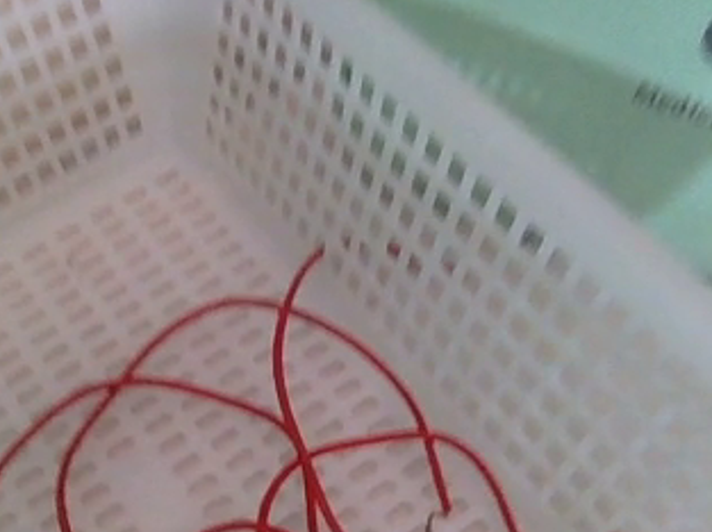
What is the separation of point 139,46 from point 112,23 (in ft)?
0.047

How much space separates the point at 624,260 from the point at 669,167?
8.3 centimetres

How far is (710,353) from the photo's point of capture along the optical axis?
227 mm

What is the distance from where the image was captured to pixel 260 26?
31.6 centimetres

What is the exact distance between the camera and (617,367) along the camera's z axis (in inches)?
9.81

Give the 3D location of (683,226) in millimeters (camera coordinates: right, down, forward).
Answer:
(112, -13, 325)

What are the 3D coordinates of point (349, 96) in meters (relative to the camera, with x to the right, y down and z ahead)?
(-0.003, -0.054, 0.295)

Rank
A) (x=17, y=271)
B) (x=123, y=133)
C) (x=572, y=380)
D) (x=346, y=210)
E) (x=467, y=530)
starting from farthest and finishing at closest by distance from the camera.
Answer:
(x=123, y=133) > (x=17, y=271) > (x=346, y=210) > (x=467, y=530) > (x=572, y=380)

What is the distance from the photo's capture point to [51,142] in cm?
34.8

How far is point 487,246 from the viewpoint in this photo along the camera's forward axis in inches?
10.70

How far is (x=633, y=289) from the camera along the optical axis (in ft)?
0.779

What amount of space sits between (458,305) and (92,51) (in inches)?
6.75

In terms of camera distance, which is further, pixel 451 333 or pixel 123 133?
pixel 123 133

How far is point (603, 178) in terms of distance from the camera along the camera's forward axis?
322 mm

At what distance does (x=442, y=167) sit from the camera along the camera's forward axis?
27.4 centimetres

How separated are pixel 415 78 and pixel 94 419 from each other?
15.6cm

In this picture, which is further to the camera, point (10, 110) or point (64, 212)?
point (64, 212)

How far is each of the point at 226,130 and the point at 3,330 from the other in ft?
0.383

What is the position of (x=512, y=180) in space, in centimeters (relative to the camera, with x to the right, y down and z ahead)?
(4.2, -2.3, 25.5)

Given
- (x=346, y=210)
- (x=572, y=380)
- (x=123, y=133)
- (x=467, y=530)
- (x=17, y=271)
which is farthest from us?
(x=123, y=133)

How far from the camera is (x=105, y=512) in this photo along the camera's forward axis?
0.948ft

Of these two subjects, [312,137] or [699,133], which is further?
[312,137]

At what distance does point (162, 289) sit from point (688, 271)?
0.189m
